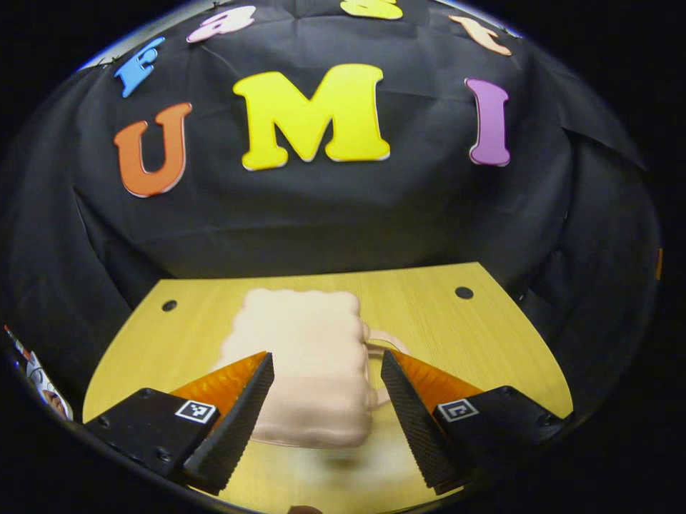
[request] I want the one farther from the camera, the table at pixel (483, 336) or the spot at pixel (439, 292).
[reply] The spot at pixel (439, 292) is farther.
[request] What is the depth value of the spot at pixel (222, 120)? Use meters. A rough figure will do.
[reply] Somewhere near 0.38 m.
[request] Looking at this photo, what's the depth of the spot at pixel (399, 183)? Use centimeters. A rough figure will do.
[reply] About 49 cm.
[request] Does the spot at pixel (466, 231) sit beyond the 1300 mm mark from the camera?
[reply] Nope
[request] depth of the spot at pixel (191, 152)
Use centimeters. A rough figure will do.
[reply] Close to 41 cm.
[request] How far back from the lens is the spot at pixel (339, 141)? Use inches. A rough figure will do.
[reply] Looks like 17 in.
